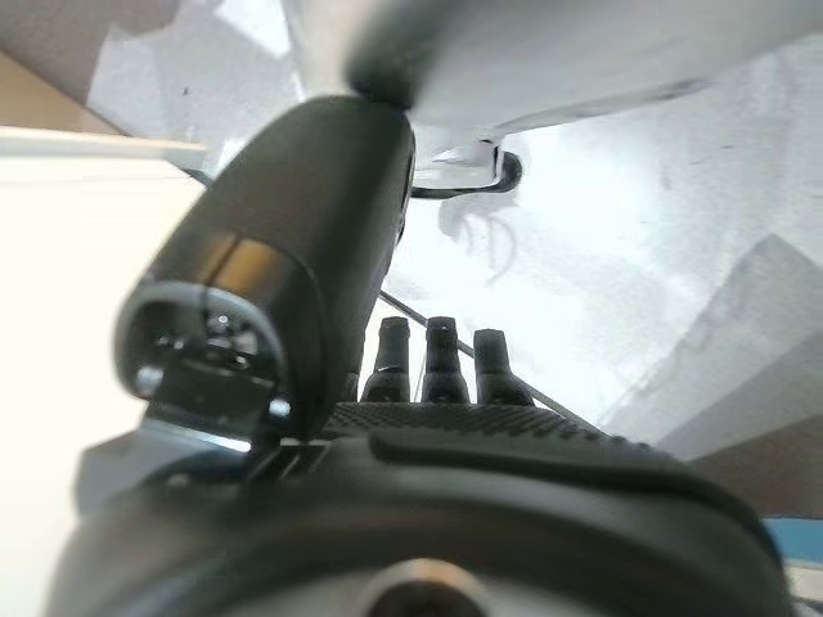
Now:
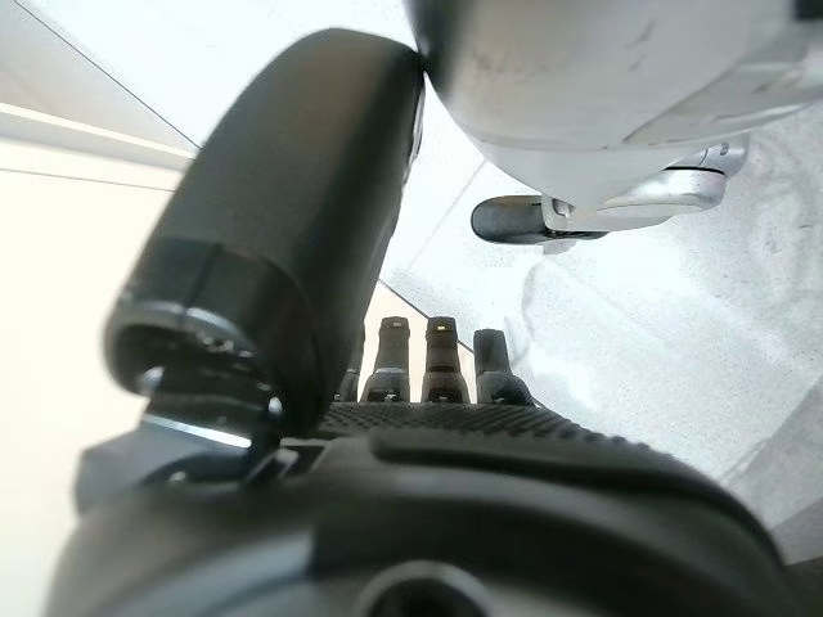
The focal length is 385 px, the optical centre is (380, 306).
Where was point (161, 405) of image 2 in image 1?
on the gripper
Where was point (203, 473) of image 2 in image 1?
on the gripper
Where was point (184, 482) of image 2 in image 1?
on the gripper
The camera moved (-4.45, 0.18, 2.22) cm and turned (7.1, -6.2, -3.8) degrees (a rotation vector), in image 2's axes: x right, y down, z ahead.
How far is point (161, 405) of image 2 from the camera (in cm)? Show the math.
In image 1: it moves with the camera, so can't triangulate
Depth by eye ≈ 5.7 cm
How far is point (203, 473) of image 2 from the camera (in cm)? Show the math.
In image 1: it moves with the camera, so can't triangulate
Depth by eye ≈ 5.5 cm
